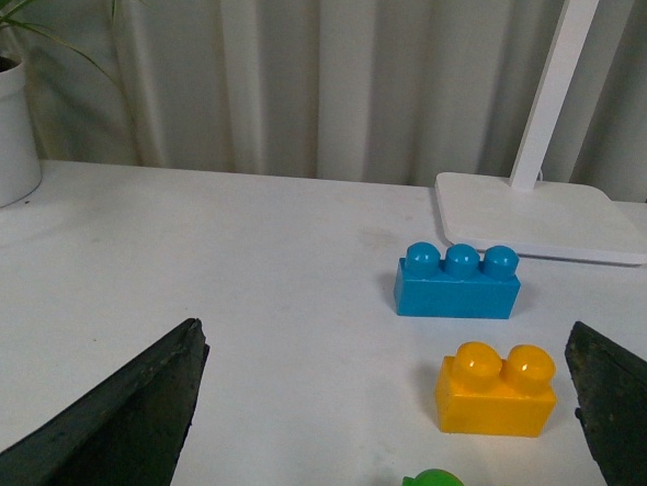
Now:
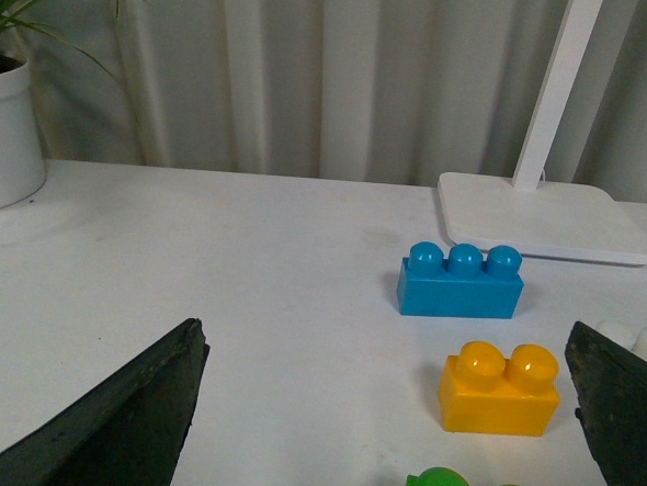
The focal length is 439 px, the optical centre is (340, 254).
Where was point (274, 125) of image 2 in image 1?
[271, 125]
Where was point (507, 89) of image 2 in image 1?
[504, 89]
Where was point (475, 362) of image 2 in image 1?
[471, 363]
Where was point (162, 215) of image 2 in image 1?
[159, 216]
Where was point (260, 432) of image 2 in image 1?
[256, 434]
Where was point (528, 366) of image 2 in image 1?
[524, 367]
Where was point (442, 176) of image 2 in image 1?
[439, 176]
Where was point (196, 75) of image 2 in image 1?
[193, 75]
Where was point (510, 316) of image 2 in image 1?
[507, 316]
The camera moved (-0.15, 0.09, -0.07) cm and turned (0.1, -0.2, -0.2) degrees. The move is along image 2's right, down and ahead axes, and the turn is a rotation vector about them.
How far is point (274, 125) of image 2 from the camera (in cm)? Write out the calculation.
Same point in image 1: (271, 125)
Lens distortion: small
Corrected for the turn = (271, 125) rotated by (-0.1, 0.2, 0.2) degrees = (273, 126)
Parallax in x = 273 - 274 = -1 px, too small to triangulate
Depth by eye ≈ 60.6 cm
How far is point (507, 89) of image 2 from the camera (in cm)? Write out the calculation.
Same point in image 1: (504, 89)
Lens distortion: small
Corrected for the turn = (504, 89) rotated by (-0.1, 0.2, 0.2) degrees = (506, 90)
Parallax in x = 506 - 507 = -1 px, too small to triangulate
Depth by eye ≈ 57.8 cm
